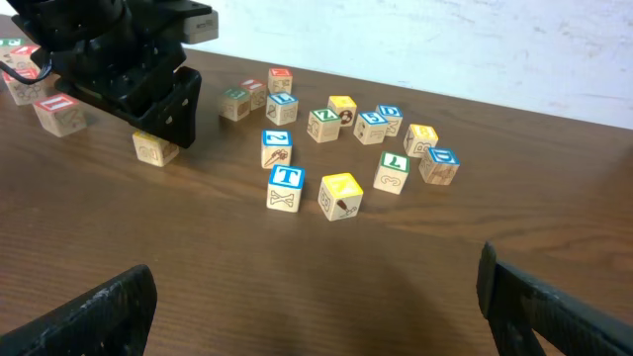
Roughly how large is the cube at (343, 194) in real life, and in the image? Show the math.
Physical size ~ 4.2 cm
Edge pixels: (319, 200), (362, 191)
Apparent size = sqrt((362 - 319)**2 + (200 - 191)**2) = 44 px
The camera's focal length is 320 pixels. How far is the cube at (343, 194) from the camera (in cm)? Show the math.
Distance from the camera = focal length * physical size / apparent size = 320 * 4.2 / 44 = 30.5 cm
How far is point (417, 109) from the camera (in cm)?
50.7
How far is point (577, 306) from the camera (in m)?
0.07
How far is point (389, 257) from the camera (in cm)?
27.4
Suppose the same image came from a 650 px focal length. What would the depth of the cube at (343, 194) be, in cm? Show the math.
Distance from the camera = focal length * physical size / apparent size = 650 * 4.2 / 44 = 62.0 cm
